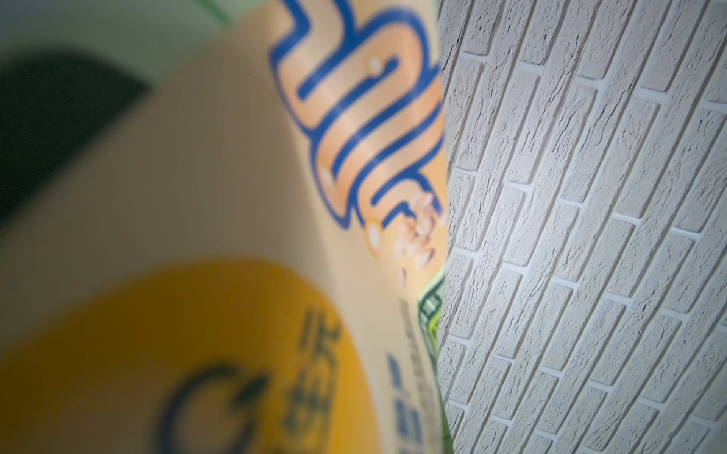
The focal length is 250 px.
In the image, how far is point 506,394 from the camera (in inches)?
21.32

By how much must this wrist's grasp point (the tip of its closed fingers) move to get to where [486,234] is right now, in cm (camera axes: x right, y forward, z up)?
(25.9, 39.4, 2.9)

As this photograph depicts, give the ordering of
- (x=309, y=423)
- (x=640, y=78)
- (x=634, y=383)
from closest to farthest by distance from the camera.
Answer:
(x=309, y=423)
(x=640, y=78)
(x=634, y=383)

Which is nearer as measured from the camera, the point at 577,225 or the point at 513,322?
the point at 577,225

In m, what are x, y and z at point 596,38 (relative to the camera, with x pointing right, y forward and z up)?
(0.391, 0.406, 0.274)

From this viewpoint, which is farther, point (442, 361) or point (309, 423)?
point (442, 361)

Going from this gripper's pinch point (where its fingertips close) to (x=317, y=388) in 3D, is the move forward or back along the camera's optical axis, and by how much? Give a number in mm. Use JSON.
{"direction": "back", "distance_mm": 37}

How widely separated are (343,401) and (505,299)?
1.802 feet

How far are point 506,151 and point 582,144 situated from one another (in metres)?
0.12

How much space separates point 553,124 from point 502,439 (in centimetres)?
61.9

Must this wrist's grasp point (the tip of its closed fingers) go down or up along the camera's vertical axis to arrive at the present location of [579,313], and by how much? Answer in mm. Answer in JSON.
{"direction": "down", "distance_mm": 111}

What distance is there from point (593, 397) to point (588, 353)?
9.4cm

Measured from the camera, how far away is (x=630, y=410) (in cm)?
50.3

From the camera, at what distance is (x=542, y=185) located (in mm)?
457

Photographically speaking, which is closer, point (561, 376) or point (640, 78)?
point (640, 78)

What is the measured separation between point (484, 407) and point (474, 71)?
0.64 metres

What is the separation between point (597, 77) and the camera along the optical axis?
1.360 ft

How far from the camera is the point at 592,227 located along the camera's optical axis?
454mm

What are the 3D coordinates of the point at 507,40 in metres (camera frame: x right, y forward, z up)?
(0.262, 0.428, 0.286)

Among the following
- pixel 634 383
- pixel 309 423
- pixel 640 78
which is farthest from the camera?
pixel 634 383

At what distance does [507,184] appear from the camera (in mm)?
467

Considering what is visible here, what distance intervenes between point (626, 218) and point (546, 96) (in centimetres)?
24.3

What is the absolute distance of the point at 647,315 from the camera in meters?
0.46

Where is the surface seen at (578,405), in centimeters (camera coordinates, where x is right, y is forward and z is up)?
(46.3, 51.9, -34.7)

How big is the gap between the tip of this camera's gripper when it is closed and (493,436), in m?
0.69

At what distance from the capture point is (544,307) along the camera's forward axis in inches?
19.46

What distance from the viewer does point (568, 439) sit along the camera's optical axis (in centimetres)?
53.7
